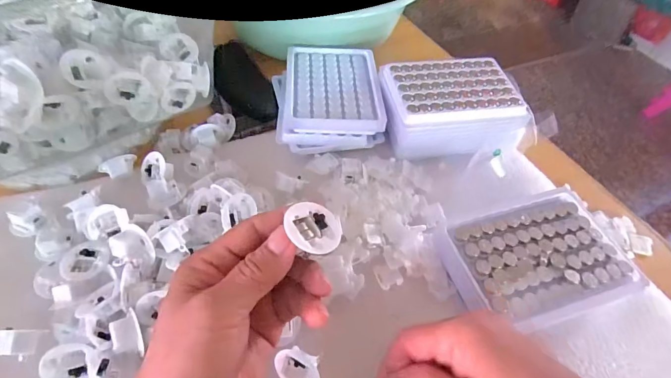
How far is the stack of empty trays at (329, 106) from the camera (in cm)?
42.1
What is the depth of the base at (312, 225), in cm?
21.9
